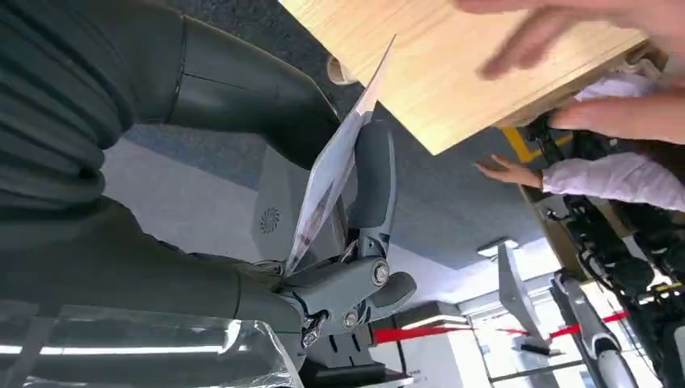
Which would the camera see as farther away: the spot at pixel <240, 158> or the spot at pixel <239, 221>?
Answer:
the spot at pixel <239, 221>
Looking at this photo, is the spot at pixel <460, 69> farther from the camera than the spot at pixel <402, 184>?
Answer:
nope
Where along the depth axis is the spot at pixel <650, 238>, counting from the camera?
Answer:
1.40 m
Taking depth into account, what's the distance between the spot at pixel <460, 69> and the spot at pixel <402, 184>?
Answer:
1.68 m
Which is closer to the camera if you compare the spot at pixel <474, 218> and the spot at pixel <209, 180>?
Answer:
the spot at pixel <209, 180>
